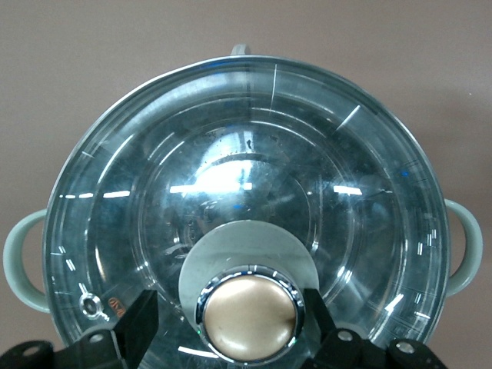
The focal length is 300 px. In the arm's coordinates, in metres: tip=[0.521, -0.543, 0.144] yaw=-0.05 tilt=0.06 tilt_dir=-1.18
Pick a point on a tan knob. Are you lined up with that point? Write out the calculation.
Tan knob: pixel (247, 320)
Spot straight below the gripper: (229, 300)
Error right in the image ≈ 0.009 m
Error up in the image ≈ 0.012 m (as if seen from straight overhead; perspective puts the point's pixel below the landing spot)
Image right, in the arm's axes = (cos(yaw), sin(yaw)) = (cos(-0.05), sin(-0.05)) = (0.999, -0.050)
Image up, in the arm's axes = (-sin(yaw), cos(yaw)) = (0.050, 0.999)
Move = error right * image right + error up * image up = 0.009 * (0.999, -0.050) + 0.012 * (0.050, 0.999) = (0.010, 0.012) m
Target = tip + move = (0.521, -0.543) + (0.010, 0.012) = (0.531, -0.531) m
Distance to move = sqrt(0.010^2 + 0.012^2) = 0.016 m
Lined up (within 0.02 m)? 0.016 < 0.02, so yes
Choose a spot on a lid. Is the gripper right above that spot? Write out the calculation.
Lid: pixel (246, 170)
Spot straight below the gripper: (229, 300)
Error right in the image ≈ 0.011 m
Error up in the image ≈ 0.069 m
Image right, in the arm's axes = (cos(yaw), sin(yaw)) = (cos(-0.05), sin(-0.05)) = (0.999, -0.050)
Image up, in the arm's axes = (-sin(yaw), cos(yaw)) = (0.050, 0.999)
Move = error right * image right + error up * image up = 0.011 * (0.999, -0.050) + 0.069 * (0.050, 0.999) = (0.014, 0.068) m
Target = tip + move = (0.521, -0.543) + (0.014, 0.068) = (0.535, -0.475) m
Distance to move = sqrt(0.014^2 + 0.068^2) = 0.069 m
Lined up (within 0.02 m)? 0.069 >= 0.02, so no
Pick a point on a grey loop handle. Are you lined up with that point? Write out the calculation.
Grey loop handle: pixel (15, 262)
Spot straight below the gripper: (229, 300)
Error right in the image ≈ -0.142 m
Error up in the image ≈ 0.011 m
Image right, in the arm's axes = (cos(yaw), sin(yaw)) = (cos(-0.05), sin(-0.05)) = (0.999, -0.050)
Image up, in the arm's axes = (-sin(yaw), cos(yaw)) = (0.050, 0.999)
Move = error right * image right + error up * image up = -0.142 * (0.999, -0.050) + 0.011 * (0.050, 0.999) = (-0.141, 0.018) m
Target = tip + move = (0.521, -0.543) + (-0.141, 0.018) = (0.380, -0.525) m
Distance to move = sqrt((-0.141)^2 + 0.018^2) = 0.142 m
Lined up (within 0.02 m)? 0.142 >= 0.02, so no
